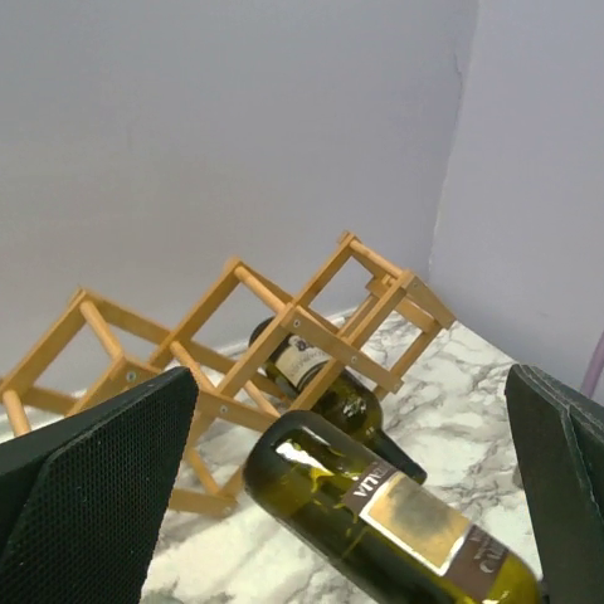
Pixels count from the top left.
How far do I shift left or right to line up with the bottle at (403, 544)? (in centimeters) 2.4 cm right
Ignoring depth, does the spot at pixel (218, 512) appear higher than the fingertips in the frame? No
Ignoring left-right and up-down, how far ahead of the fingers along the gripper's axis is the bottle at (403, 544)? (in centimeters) About 2.0 cm
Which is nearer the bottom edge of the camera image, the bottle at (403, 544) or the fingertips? The bottle at (403, 544)
